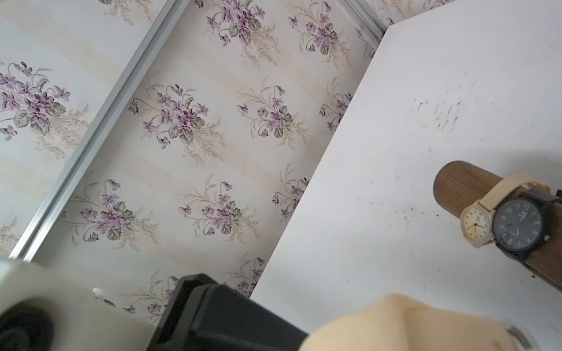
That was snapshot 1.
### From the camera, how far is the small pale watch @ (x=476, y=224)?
approximately 284 mm

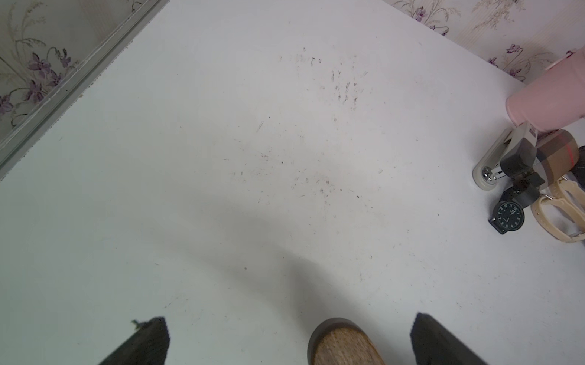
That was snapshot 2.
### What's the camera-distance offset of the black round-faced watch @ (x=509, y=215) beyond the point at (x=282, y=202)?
approximately 65 mm

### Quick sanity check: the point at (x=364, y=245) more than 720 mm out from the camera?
no

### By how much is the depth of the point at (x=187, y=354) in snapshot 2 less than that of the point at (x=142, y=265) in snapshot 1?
439 mm

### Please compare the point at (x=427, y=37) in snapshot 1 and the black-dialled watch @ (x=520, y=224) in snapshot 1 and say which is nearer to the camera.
the black-dialled watch @ (x=520, y=224) in snapshot 1

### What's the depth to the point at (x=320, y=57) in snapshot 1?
approximately 786 mm

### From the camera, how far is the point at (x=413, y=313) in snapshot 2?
approximately 283 mm

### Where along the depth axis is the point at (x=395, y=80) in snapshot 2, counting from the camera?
approximately 418 mm

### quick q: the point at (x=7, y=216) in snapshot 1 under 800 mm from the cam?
yes

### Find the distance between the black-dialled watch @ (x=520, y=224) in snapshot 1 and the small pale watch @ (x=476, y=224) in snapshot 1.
approximately 37 mm

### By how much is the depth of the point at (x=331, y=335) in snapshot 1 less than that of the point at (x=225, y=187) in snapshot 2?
204 mm

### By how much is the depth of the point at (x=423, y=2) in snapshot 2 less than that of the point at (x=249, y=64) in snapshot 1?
215 mm

